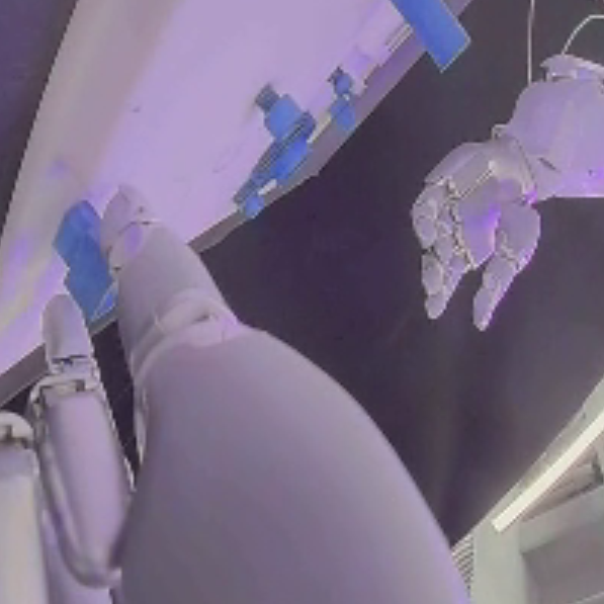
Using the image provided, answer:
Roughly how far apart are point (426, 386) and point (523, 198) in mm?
974

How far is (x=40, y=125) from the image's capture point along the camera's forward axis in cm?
7.7

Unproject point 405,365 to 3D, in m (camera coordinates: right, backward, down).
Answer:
(0.320, -1.260, 0.149)

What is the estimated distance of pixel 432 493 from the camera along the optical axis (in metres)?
1.375

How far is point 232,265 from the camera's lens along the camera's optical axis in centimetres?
106.4

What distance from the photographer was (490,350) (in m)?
1.273

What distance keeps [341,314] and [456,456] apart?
59.7cm

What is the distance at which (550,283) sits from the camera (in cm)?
123.7

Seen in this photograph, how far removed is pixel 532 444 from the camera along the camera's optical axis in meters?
1.361

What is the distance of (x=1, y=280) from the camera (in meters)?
0.107

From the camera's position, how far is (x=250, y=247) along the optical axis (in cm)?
107.2

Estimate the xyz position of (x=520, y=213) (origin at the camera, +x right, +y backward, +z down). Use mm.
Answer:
(206, -368, -69)

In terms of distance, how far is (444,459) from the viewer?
135.2 cm

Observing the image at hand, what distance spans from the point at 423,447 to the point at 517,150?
109.3 cm

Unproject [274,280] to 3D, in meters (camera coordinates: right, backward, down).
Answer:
(-0.073, -1.115, -0.046)
